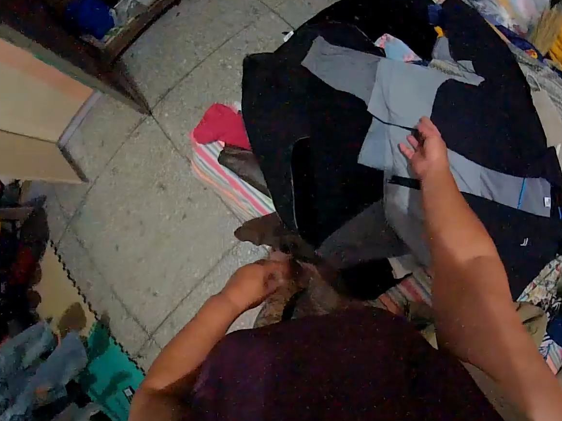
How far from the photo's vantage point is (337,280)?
2.568ft

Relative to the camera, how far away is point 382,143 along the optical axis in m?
0.634

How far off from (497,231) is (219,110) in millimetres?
742

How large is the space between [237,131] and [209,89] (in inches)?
30.72

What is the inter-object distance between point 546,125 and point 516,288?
391mm

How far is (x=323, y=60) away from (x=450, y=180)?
0.417 metres

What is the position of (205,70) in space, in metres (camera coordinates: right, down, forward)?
(-0.410, -0.706, 1.361)

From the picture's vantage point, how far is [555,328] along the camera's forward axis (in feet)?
2.082

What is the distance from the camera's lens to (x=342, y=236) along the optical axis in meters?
0.722

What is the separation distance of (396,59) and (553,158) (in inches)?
17.29

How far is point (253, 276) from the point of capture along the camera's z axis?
0.496 metres

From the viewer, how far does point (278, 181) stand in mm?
719

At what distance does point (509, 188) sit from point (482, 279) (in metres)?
0.351

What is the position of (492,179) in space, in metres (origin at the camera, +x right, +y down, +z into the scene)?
(0.449, -0.075, 0.521)

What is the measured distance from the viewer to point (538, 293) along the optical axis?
0.645 metres

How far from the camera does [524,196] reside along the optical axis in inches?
18.74

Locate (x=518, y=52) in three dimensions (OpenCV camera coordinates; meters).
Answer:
(0.532, -0.398, 0.460)

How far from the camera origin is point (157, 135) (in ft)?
4.585
